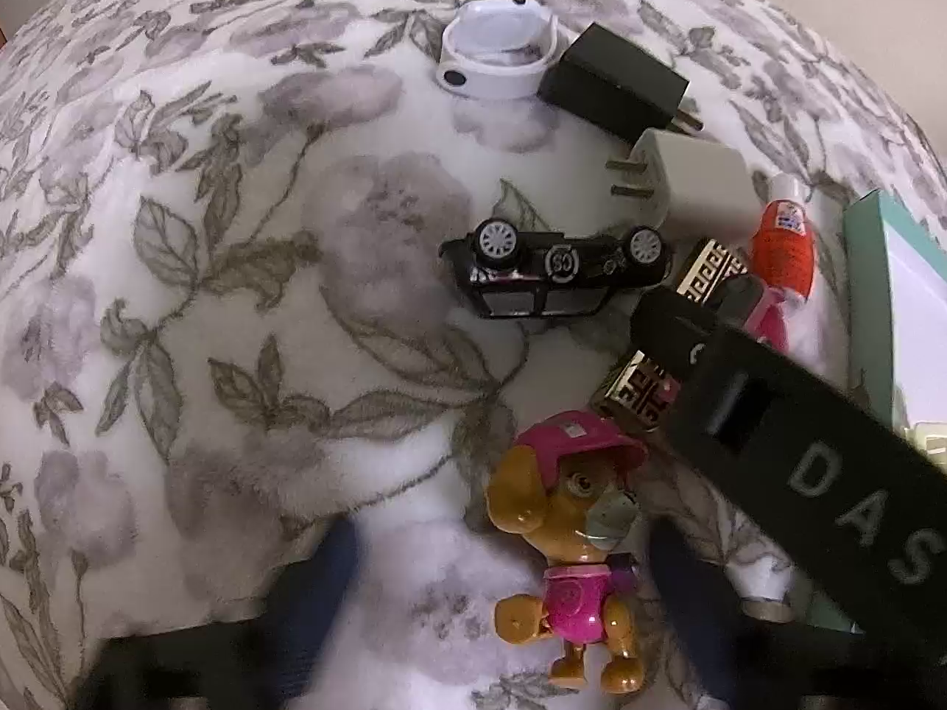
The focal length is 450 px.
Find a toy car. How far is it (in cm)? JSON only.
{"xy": [510, 272], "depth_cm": 11.9}
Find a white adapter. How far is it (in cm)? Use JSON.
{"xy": [694, 183], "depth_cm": 13.7}
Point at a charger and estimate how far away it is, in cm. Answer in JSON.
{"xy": [604, 79], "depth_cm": 14.0}
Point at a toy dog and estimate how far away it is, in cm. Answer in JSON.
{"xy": [560, 485], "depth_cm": 10.8}
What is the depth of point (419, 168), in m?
0.151
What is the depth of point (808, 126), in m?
0.192
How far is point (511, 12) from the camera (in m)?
0.141
